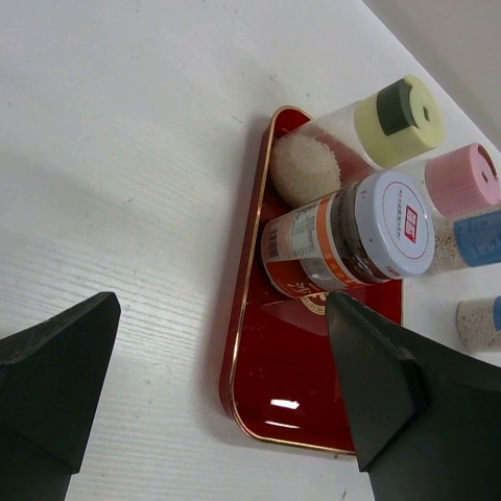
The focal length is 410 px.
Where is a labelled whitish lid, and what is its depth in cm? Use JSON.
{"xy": [392, 214], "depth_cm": 21.8}
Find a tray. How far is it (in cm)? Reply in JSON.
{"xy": [279, 383], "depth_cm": 26.9}
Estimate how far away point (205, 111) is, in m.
0.285
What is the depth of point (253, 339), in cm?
26.3
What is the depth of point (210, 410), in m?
0.235
